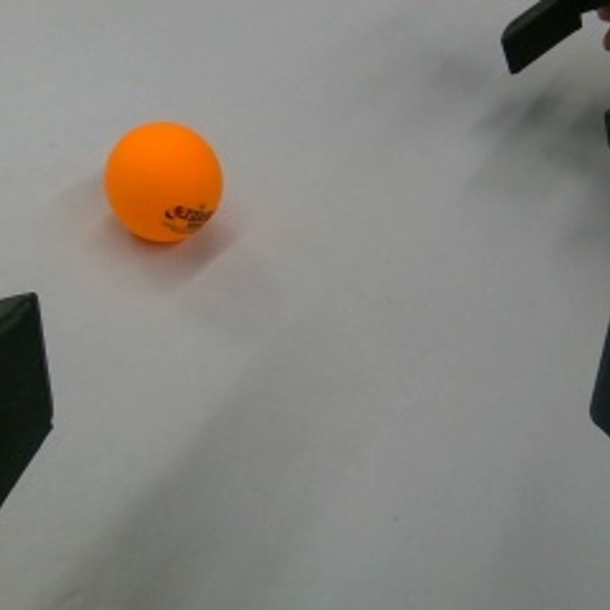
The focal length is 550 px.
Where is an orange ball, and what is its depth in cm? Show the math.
Location: (161, 169)
Opposite edges: (121, 140), (205, 224)
Size in pixels = sqrt((205 - 121)^2 + (224 - 140)^2) = 119 px
Real size ≈ 3.9 cm
Depth = focal length * real size / size in pixels = 550 * 3.9 / 119 = 18.0 cm
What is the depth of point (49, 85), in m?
0.24
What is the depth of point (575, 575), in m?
0.16
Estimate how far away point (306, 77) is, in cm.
29.0
